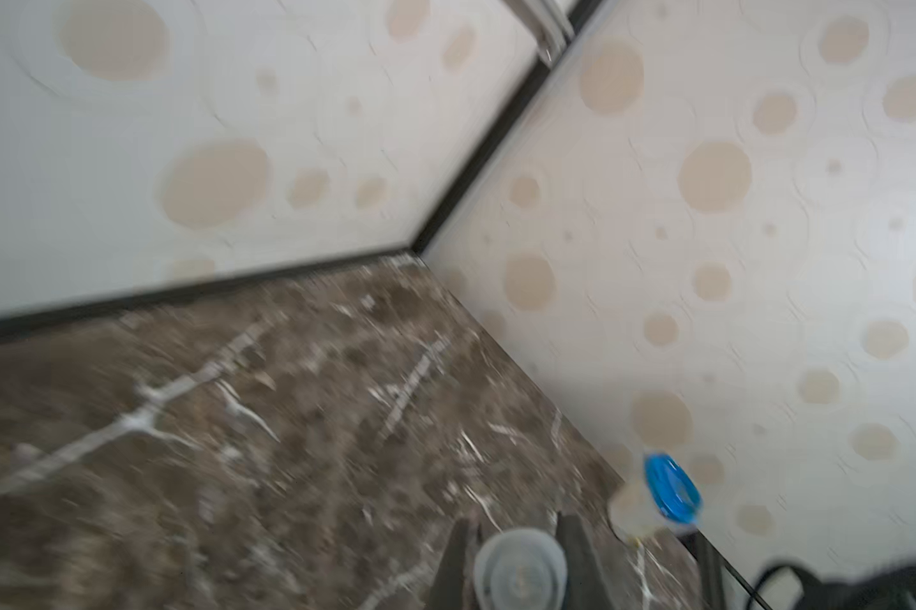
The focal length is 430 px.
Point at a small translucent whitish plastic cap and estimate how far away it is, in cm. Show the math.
Pixel: (518, 562)
Opposite edges: (475, 593), (563, 593)
Apparent size = 563 - 475 = 88 px
True size: about 1.4 cm
Distance = focal length * true size / apparent size = 430 * 1.4 / 88 = 6.8 cm
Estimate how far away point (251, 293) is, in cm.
48.2
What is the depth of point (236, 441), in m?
0.365
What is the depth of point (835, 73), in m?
0.601
